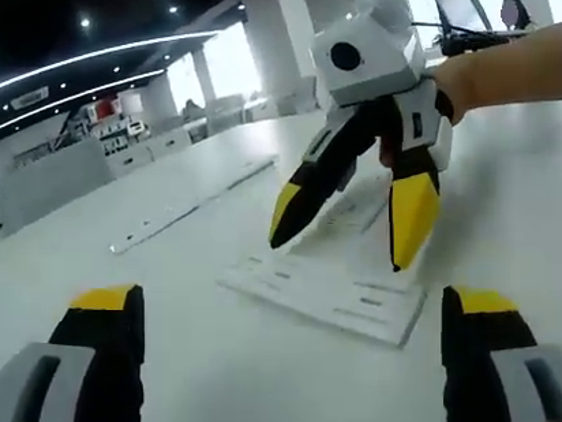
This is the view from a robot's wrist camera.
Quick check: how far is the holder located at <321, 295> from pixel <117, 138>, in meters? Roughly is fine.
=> 5.4 meters
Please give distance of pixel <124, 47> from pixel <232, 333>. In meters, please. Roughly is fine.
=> 5.5 meters
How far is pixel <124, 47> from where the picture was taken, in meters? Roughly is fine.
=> 4.0 meters
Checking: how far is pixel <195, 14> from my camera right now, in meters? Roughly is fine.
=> 4.0 meters
